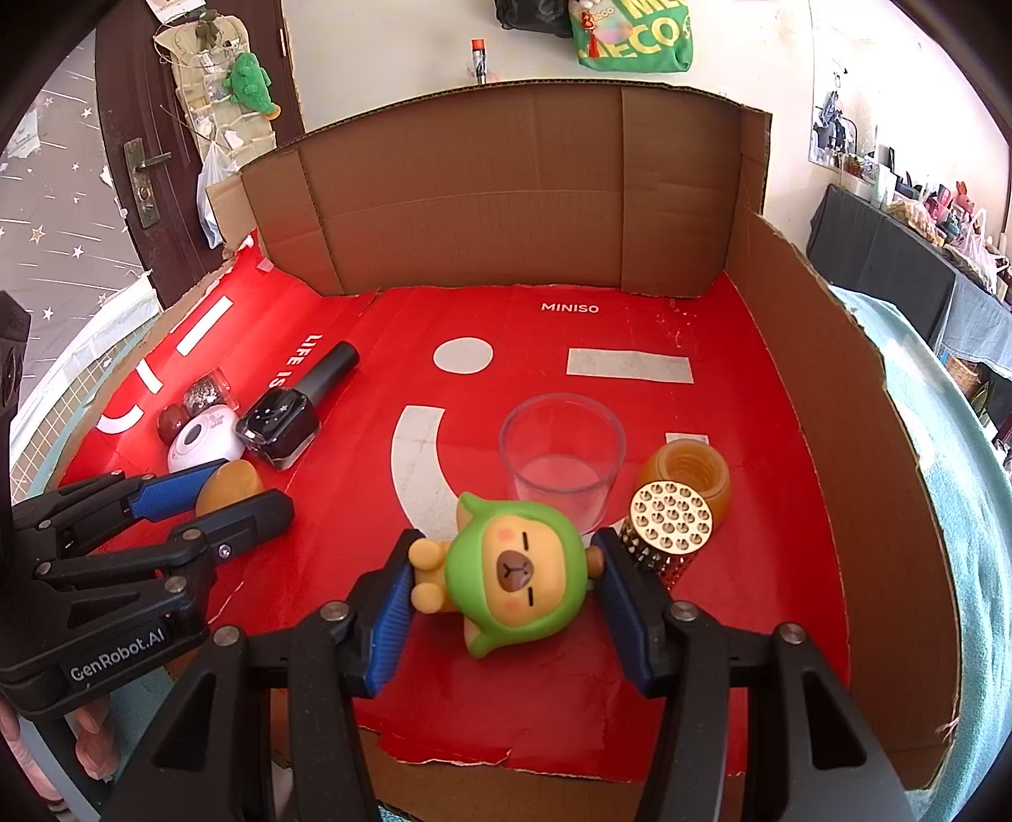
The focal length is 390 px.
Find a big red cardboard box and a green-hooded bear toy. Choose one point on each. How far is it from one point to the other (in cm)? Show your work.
Big red cardboard box: at (822, 405), depth: about 10.1 cm
Green-hooded bear toy: at (515, 576), depth: about 9.2 cm
Difference across the image: about 11.6 cm
Depth difference = 10.1 - 9.2 = 0.9 cm
Straight-line distance = sqrt(difference across the image^2 + depth difference^2) = sqrt(11.6^2 + 0.9^2) = 11.6 cm
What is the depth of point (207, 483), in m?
0.138
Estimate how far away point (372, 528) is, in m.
0.140
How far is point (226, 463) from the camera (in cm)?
14.9
